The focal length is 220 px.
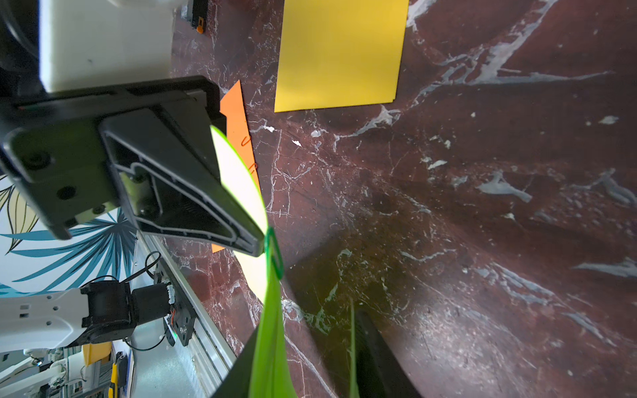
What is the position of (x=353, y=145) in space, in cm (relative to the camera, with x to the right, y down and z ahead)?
(3.7, -4.3, 20.5)

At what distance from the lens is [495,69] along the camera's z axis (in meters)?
0.141

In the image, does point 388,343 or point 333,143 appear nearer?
point 388,343

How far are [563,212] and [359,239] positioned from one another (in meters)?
0.126

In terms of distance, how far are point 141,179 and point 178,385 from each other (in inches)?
20.52

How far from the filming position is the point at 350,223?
0.206 m

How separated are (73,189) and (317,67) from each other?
0.691 ft

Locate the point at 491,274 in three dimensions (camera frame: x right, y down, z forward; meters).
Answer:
(0.113, 0.046, 0.141)

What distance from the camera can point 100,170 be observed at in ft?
0.357

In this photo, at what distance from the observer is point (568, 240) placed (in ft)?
0.395

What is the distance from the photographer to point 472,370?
14.7cm

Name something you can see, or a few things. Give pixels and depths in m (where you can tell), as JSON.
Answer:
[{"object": "yellow document", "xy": [339, 52], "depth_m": 0.215}, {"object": "orange document", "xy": [238, 114], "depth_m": 0.322}, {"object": "green paperclip", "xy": [273, 251]}]

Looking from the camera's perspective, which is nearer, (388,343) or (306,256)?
(388,343)

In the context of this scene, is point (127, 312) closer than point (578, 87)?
No

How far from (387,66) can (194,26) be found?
0.377 metres

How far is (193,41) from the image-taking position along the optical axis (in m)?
0.425

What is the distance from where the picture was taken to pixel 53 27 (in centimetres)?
8.5

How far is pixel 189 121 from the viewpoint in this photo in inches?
4.40
